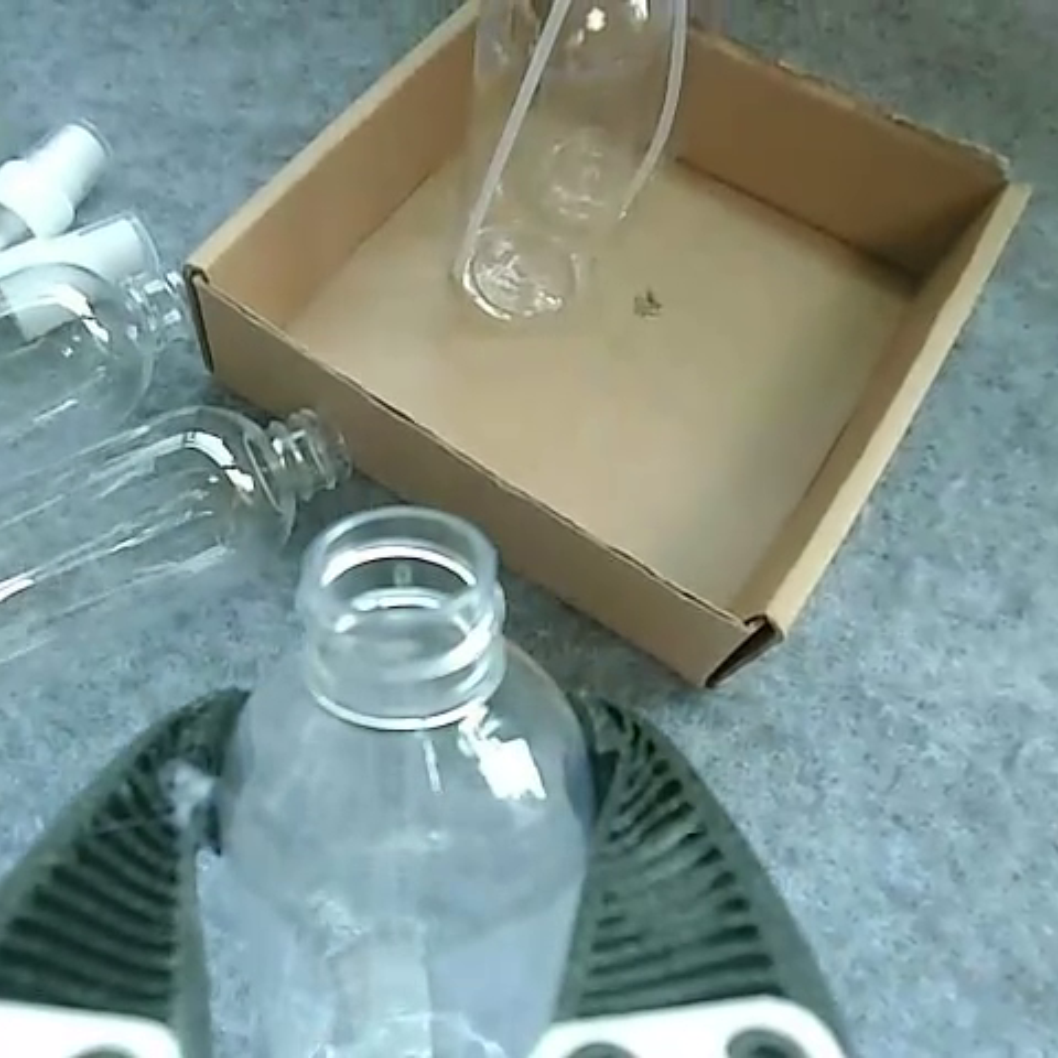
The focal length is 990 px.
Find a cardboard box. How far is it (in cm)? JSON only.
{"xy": [671, 452], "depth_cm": 25.6}
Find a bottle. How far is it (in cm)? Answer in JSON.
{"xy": [406, 810], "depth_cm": 10.2}
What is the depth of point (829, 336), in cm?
27.7
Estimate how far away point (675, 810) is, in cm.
9.9
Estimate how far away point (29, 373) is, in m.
0.257
